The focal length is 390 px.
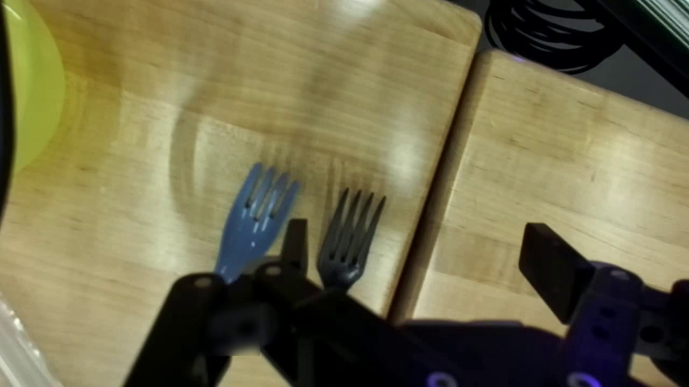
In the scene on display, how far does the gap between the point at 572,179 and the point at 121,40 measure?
0.24 meters

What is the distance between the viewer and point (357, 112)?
201mm

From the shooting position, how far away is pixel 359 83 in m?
0.20

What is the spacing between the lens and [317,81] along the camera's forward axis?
0.20 metres

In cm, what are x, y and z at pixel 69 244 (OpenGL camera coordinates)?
(-13.1, -2.4, -18.7)

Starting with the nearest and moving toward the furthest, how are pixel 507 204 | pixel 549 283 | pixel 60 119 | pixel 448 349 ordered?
pixel 448 349
pixel 549 283
pixel 60 119
pixel 507 204

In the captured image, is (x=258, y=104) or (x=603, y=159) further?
(x=603, y=159)

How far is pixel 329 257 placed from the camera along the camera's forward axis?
8.01 inches

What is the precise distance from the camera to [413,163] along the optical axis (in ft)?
0.68

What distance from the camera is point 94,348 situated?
192 millimetres

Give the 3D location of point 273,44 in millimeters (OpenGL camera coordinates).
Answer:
(-35, 73, -192)

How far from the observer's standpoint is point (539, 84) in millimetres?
214

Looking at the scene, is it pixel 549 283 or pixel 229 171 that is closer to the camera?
pixel 549 283

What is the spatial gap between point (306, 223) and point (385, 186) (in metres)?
0.07

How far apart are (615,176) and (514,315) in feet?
0.32

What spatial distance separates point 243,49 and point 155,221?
0.308ft

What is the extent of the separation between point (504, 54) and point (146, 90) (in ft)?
0.60

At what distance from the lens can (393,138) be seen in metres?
0.20

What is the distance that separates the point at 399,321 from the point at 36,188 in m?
0.19

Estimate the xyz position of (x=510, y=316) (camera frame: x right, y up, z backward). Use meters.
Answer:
(0.093, -0.070, -0.223)

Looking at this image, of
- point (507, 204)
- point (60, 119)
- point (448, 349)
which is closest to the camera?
point (448, 349)

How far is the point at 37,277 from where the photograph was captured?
0.612 ft

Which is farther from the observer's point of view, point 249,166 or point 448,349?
point 249,166
